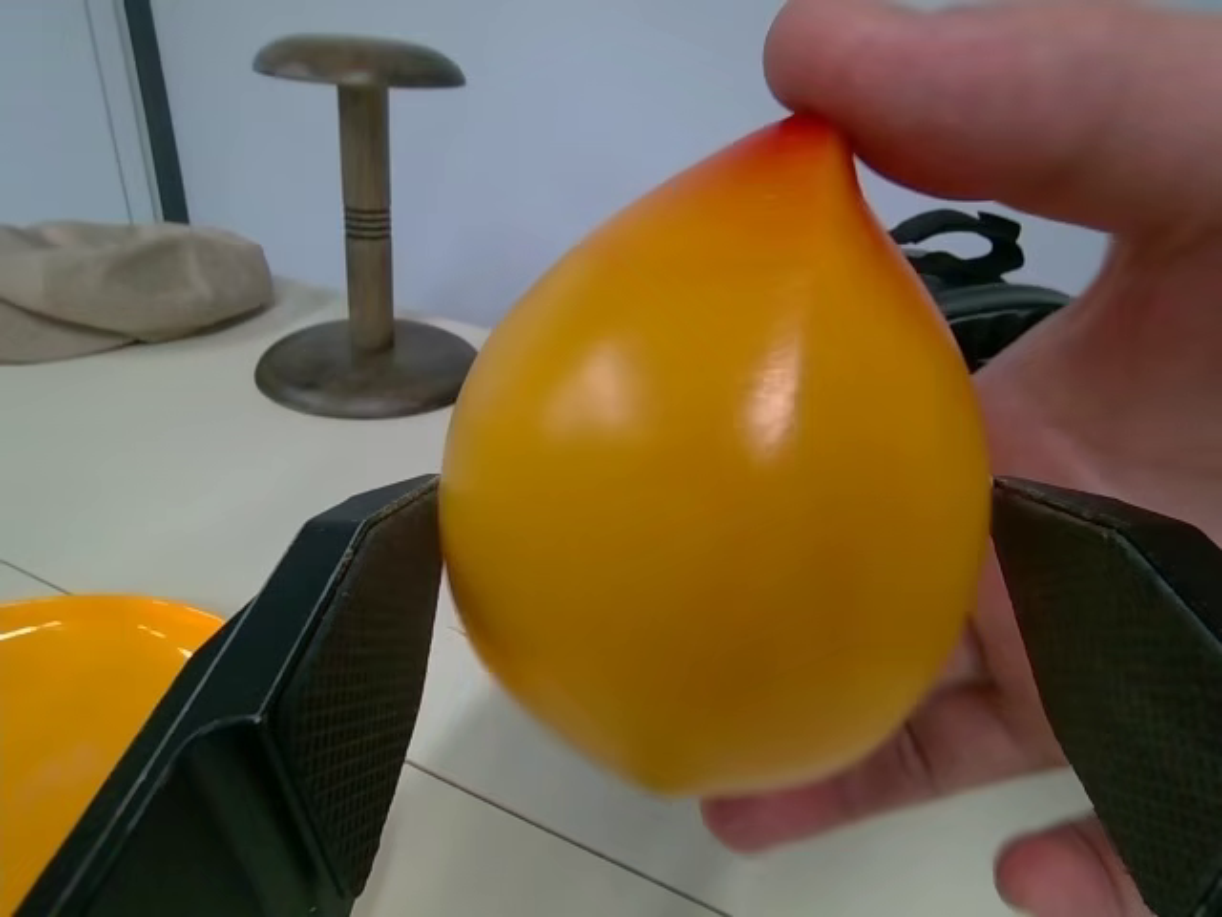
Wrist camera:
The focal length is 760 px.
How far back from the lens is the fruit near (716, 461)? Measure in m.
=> 0.076
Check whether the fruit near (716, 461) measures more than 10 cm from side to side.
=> no
